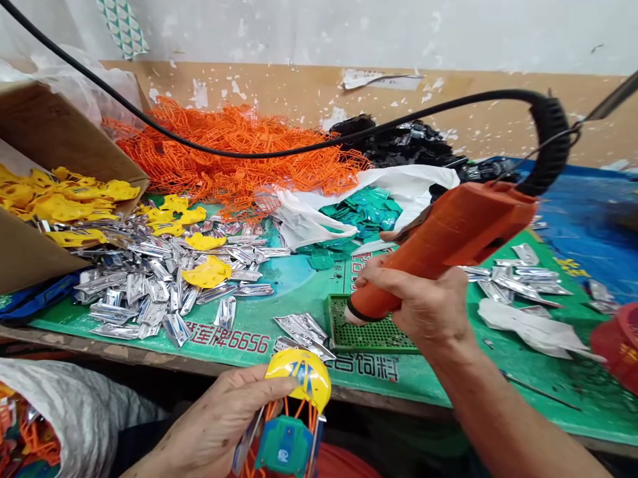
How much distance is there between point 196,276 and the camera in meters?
0.325

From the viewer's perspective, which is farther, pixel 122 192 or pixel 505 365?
pixel 122 192

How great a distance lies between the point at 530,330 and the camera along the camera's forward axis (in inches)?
13.49

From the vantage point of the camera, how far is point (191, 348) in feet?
0.849

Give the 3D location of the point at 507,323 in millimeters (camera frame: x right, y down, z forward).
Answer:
(256, 155, 348)

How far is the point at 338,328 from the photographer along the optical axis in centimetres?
30.2

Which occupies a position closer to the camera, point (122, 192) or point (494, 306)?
point (494, 306)

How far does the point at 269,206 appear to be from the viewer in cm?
47.7

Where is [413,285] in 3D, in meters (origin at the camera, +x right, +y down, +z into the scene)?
(0.066, 0.045, 0.172)

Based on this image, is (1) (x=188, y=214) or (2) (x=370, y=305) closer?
(2) (x=370, y=305)

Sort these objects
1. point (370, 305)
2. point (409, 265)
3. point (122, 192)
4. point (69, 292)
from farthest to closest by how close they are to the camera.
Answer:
point (122, 192)
point (69, 292)
point (370, 305)
point (409, 265)

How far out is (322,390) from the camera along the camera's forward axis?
21.7cm

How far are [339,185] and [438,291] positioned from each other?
0.409 meters

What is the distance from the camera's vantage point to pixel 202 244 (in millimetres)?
387

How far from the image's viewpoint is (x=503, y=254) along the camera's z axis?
19.62 inches

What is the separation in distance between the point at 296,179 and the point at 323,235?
0.646 ft

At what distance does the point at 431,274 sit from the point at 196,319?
30.2cm

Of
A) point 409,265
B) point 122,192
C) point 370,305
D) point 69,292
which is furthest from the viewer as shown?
point 122,192

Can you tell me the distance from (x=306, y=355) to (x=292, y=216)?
0.312 metres

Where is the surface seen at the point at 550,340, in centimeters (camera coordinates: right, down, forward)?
(29.4, 17.4, 33.4)

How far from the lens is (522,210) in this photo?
13.6 cm

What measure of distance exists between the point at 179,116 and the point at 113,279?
1.874 feet

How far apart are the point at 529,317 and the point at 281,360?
1.178 feet
